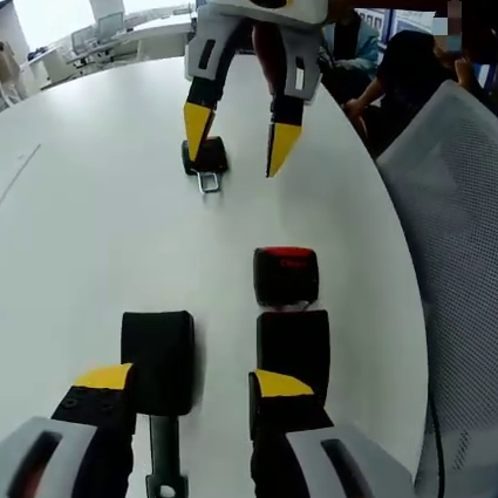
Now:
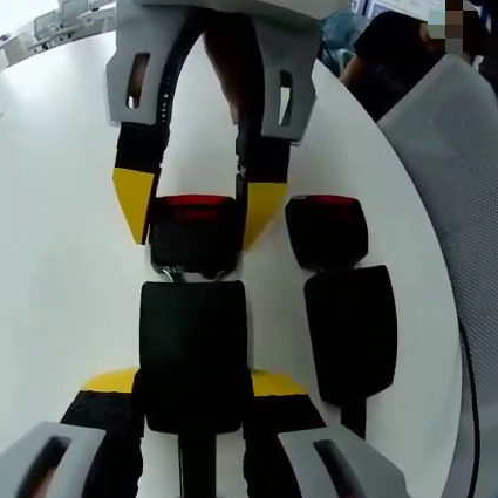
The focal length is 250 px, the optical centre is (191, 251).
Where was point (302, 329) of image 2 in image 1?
[250, 352]
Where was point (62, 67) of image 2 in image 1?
[104, 92]
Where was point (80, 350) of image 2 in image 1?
[87, 340]
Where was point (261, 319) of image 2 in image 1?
[218, 338]
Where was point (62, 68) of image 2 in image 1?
[104, 93]
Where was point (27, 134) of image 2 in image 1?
[67, 163]
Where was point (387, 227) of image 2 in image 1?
[360, 273]
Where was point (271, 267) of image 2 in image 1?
[234, 300]
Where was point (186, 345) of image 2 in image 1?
[149, 344]
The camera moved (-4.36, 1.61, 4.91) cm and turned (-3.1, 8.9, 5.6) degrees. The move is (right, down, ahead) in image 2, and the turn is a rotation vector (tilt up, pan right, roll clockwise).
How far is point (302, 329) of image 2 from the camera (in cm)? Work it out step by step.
In image 1: (250, 352)
Lens distortion: too large to triangulate
Depth ≈ 13.6 cm
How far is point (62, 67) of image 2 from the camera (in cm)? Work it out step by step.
In image 1: (104, 92)
Lens distortion: too large to triangulate
Depth ≈ 32.3 cm
